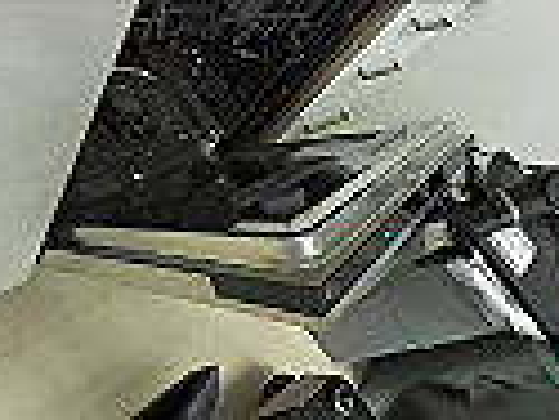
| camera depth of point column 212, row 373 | 220 millimetres |
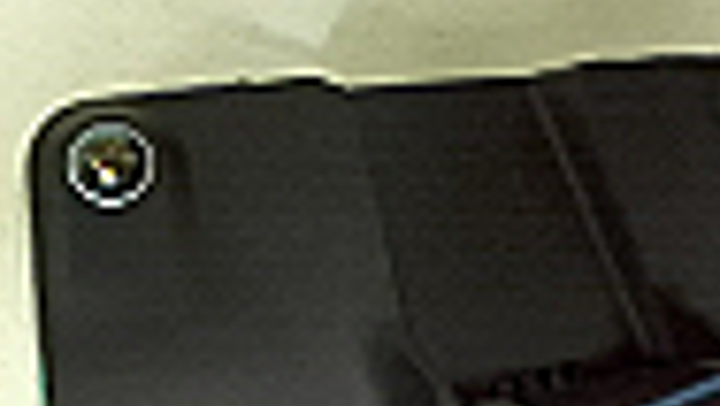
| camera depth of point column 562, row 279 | 524 millimetres |
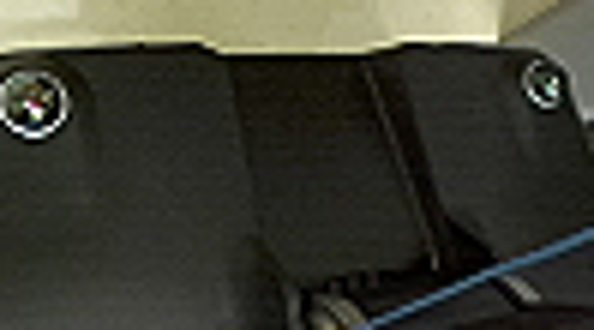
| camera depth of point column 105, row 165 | 426 millimetres |
